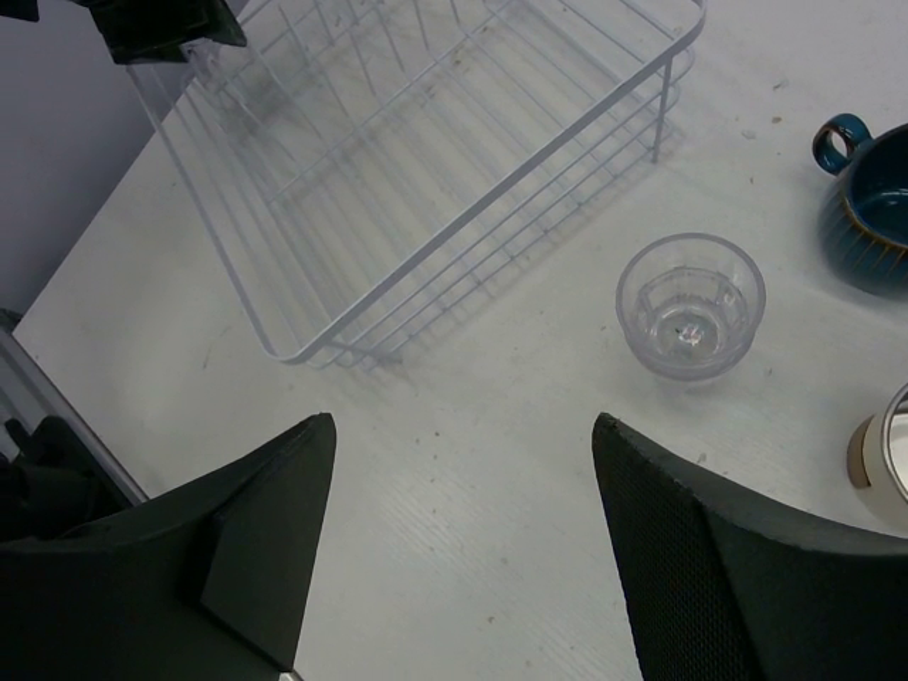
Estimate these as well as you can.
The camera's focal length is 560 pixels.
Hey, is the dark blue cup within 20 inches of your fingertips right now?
yes
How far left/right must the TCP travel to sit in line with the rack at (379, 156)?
2.9 inches left, approximately.
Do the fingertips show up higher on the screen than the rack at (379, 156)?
No.
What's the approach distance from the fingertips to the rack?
Something like 13.9 inches.
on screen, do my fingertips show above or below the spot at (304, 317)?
In the image, the fingertips are below the spot at (304, 317).
